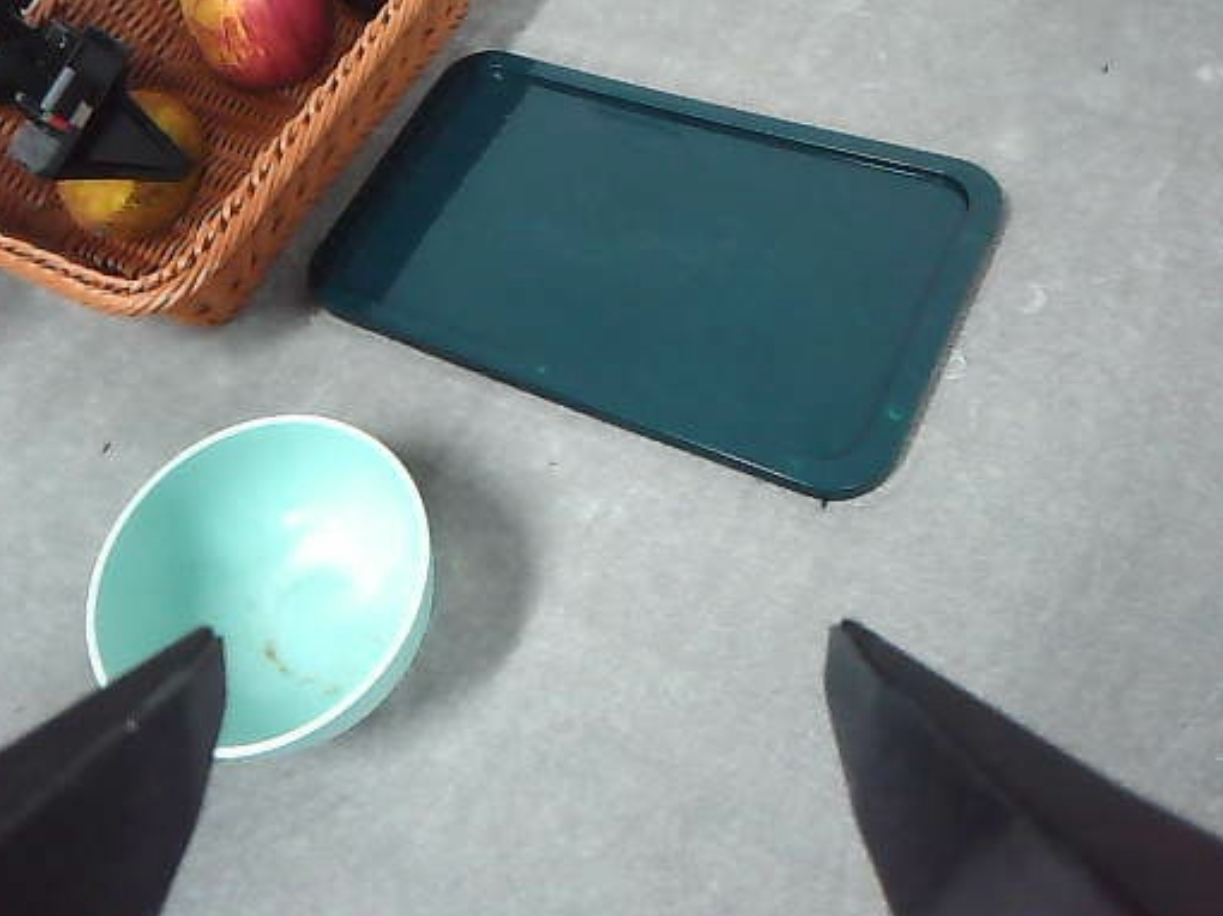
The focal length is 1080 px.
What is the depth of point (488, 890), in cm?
35.0
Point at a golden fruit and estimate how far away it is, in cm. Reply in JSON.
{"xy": [133, 185], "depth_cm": 48.5}
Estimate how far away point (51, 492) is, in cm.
46.5
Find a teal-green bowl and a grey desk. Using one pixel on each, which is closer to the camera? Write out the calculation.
Teal-green bowl: pixel (264, 579), depth ≈ 42.0 cm
Grey desk: pixel (744, 619), depth ≈ 37.8 cm
Compare the depths: 37.8 < 42.0
Closer: grey desk
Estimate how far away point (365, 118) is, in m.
0.514
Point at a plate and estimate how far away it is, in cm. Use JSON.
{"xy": [665, 262], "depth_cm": 45.6}
